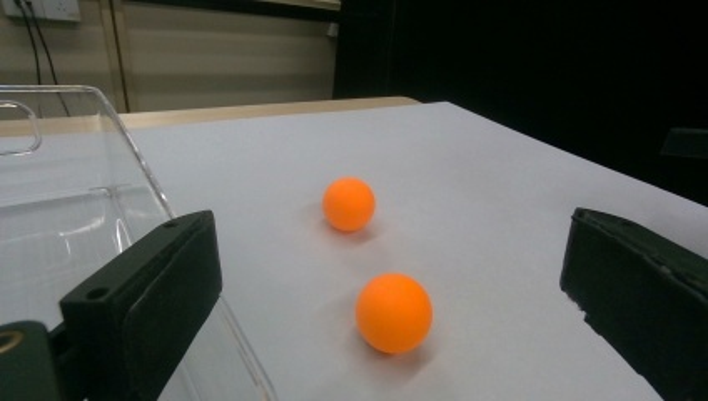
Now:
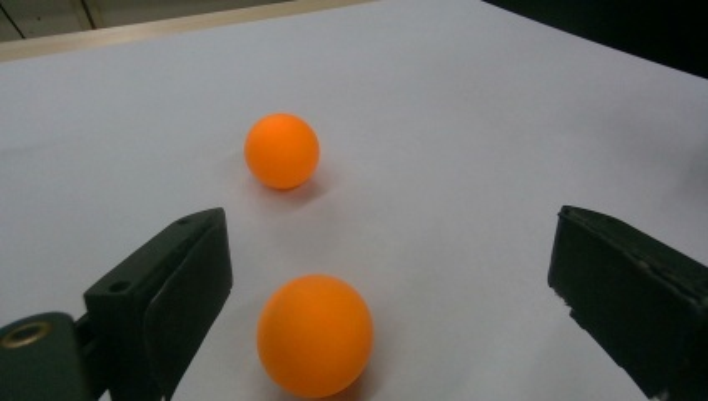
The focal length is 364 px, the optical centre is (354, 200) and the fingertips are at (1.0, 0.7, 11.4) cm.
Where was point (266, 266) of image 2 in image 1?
[340, 281]
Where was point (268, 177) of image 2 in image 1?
[338, 222]
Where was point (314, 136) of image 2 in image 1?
[373, 195]
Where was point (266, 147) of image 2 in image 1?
[340, 200]
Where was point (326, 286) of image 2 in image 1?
[403, 280]
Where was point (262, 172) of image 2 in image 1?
[335, 218]
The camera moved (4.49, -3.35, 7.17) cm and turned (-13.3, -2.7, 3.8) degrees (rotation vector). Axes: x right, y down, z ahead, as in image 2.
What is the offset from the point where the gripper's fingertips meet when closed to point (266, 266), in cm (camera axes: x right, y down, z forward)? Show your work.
Match in image 1: (340, 281)
Lens distortion: small
Corrected for the turn = (340, 281) rotated by (13.3, 2.7, -3.8) degrees = (360, 195)
Parallax in x = 360 − 266 = 94 px
Pixels from centre = 360 − 354 = 6 px
Depth = (focal length × move right − pixels from centre × move ahead) ÷ parallax = (364 × 4.49 − 6 × 7.17) ÷ 94 = (1634.36 − 43.02) ÷ 94 = 1591.34 ÷ 94 = 16.9 cm
Right of the camera = (x − centre x) × depth ÷ focal length = (266 − 354) × 16.9 ÷ 364 = -4.1 cm
Down from the camera = (y − centre y) × depth ÷ focal length = (266 − 200) × 16.9 ÷ 364 = 3.1 cm
From the fingertips = (right, down, depth) − fingertips = (-4.1, 3.1, 16.9) − (1.0, 0.7, 11.4) = (-5.1, 2.4, 5.5) cm
Is that point where the fingertips would close? no
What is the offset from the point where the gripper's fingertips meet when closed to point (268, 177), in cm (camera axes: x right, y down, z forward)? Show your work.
Match in image 1: (338, 222)
Lens distortion: small
Corrected for the turn = (338, 222) rotated by (13.3, 2.7, -3.8) degrees = (354, 137)
Parallax in x = 354 − 268 = 86 px
Pixels from centre = 354 − 354 = 0 px
Depth = (focal length × move right − pixels from centre × move ahead) ÷ parallax = (364 × 4.49 − 0 × 7.17) ÷ 86 = (1634.36 − 0) ÷ 86 = 1634.36 ÷ 86 = 19.0 cm
Right of the camera = (x − centre x) × depth ÷ focal length = (268 − 354) × 19.0 ÷ 364 = -4.5 cm
Down from the camera = (y − centre y) × depth ÷ focal length = (177 − 200) × 19.0 ÷ 364 = -1.2 cm
From the fingertips = (right, down, depth) − fingertips = (-4.5, -1.2, 19.0) − (1.0, 0.7, 11.4) = (-5.5, -1.9, 7.6) cm
Is that point where the fingertips would close? no
